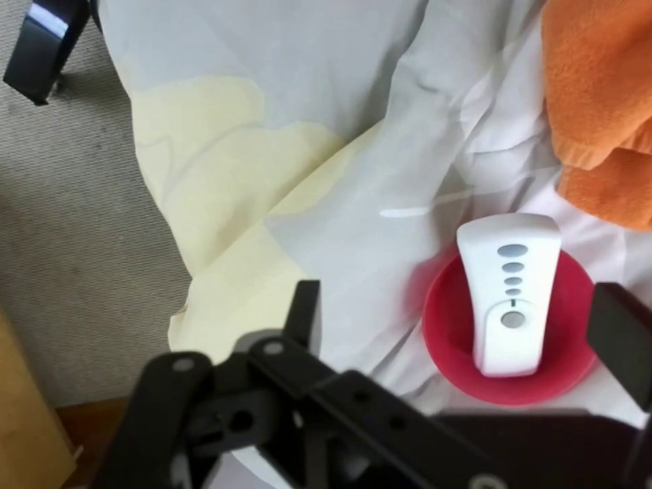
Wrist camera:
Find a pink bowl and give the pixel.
(570, 333)
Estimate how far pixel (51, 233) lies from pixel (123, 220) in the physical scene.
The distance separating pixel (123, 220) and pixel (51, 233) is roughly 16.3cm.
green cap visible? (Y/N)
N
